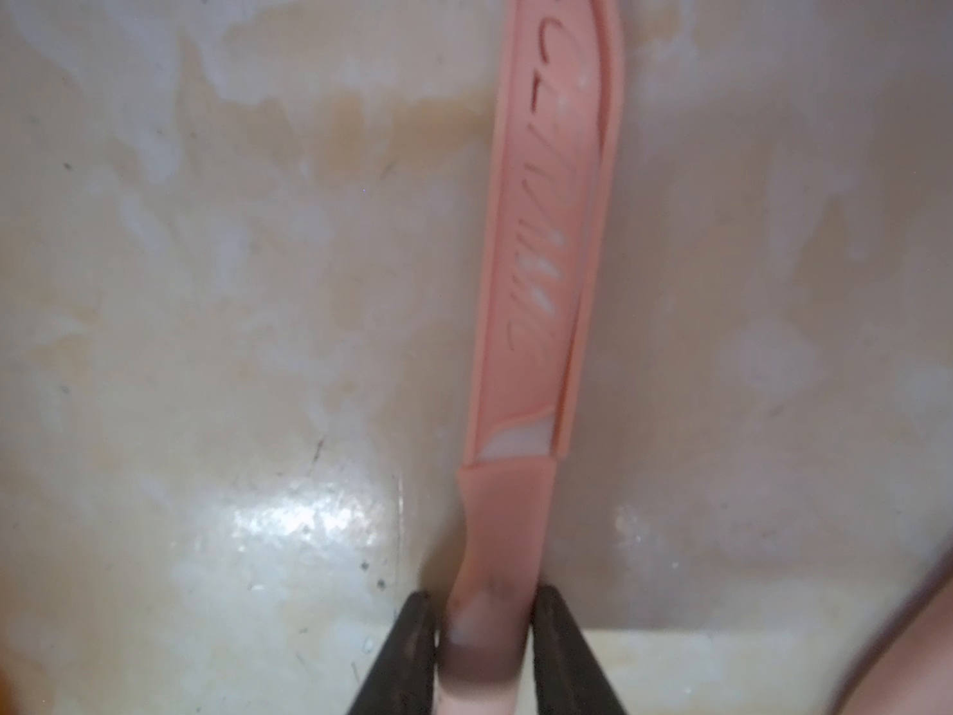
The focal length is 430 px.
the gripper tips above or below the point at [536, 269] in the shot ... Below.
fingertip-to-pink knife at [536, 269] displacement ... Right by 1.0 centimeters, up by 7.0 centimeters, forward by 1.3 centimeters.
